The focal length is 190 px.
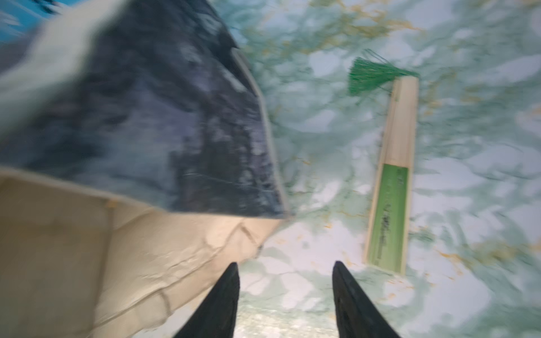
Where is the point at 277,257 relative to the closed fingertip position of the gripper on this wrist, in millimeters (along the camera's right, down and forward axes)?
(-3, 57, 144)

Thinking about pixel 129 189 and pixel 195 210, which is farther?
pixel 195 210

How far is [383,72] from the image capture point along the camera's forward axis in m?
0.244

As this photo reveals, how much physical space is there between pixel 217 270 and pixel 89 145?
227 mm

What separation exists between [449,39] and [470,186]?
0.168 metres

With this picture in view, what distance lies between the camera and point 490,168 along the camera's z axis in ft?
0.637

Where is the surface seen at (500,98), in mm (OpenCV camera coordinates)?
(238, -68, 202)

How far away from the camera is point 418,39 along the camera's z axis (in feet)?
0.789

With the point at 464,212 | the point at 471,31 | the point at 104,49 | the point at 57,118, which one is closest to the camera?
the point at 57,118

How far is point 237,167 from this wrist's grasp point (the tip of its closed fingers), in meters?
0.080

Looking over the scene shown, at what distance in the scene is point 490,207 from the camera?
189 millimetres

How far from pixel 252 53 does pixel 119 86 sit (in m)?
0.265

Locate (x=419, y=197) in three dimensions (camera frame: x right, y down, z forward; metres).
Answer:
(0.153, 0.032, 0.207)

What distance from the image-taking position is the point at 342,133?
24.4 cm

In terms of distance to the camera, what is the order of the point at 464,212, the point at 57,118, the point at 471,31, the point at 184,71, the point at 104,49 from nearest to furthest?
the point at 57,118
the point at 104,49
the point at 184,71
the point at 464,212
the point at 471,31

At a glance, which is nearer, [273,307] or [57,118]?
[57,118]

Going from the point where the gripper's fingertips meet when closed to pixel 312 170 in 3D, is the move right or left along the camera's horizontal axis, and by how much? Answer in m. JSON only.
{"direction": "right", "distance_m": 0.043}

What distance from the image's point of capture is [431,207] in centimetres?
20.2

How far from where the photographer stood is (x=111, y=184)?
0.073 metres

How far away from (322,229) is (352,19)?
0.278 metres

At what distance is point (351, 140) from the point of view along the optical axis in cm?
23.9

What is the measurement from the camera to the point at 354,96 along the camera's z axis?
0.249 m

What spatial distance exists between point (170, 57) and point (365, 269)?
25.5 centimetres

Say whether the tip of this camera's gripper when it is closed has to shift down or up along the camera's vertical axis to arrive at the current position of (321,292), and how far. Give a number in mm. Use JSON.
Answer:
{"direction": "down", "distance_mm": 85}

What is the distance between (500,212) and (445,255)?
0.213 feet

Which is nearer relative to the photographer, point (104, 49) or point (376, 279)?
point (104, 49)

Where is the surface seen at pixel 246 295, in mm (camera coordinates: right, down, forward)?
(-41, 154, 241)
